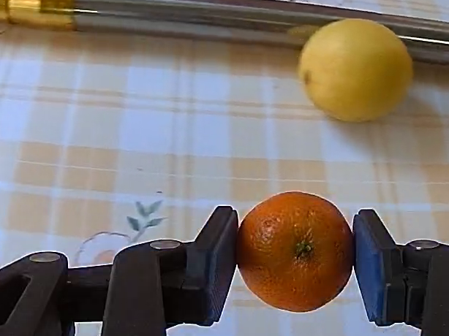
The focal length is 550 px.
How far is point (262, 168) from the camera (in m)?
0.273
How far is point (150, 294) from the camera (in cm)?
8.4
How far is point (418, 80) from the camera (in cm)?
33.6
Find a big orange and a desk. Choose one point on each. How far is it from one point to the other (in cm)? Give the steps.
Big orange: at (294, 262), depth ≈ 13.2 cm
Desk: at (9, 123), depth ≈ 25.6 cm
Difference across the image ≈ 14.8 cm
Depth difference = 25.6 - 13.2 = 12.4 cm
Distance = √(difference across the image² + depth difference²) = √(14.8² + 12.4²) = 19.3 cm
